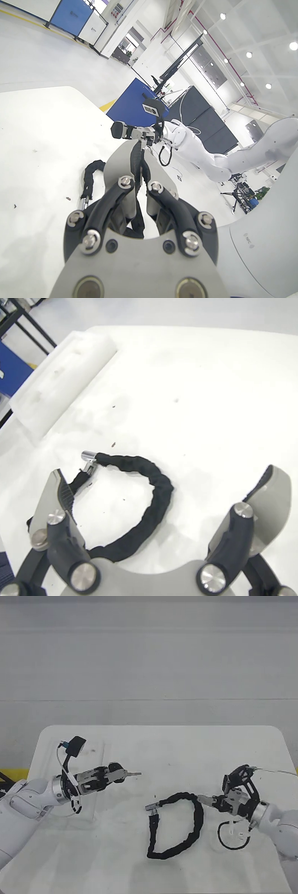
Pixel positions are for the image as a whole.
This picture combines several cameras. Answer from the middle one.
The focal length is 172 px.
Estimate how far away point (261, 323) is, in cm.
109.0
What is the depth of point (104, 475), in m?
0.295
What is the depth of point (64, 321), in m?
2.753
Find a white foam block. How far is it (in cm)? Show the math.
Position in the image: (64, 379)
Edges: (22, 423), (99, 334)
Apparent span = sqrt((99 - 22)**2 + (423 - 334)**2) = 118 px
Actual span ~ 29.4 cm
Depth = focal length * actual span / apparent span = 172 * 29.4 / 118 = 42.9 cm
